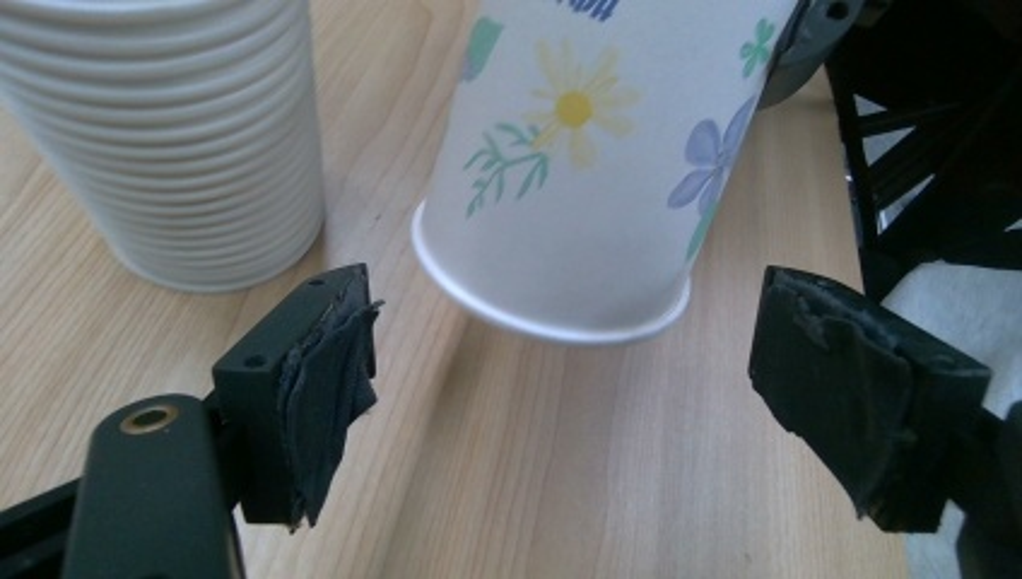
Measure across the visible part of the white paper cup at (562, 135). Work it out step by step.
Physical size ≈ 5.3 cm
Edge pixels: (454, 99), (722, 188)
Size in pixels = √((722 - 454)² + (188 - 99)²) = 282 px
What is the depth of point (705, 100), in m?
0.084
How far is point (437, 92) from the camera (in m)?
0.245
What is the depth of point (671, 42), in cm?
7.8
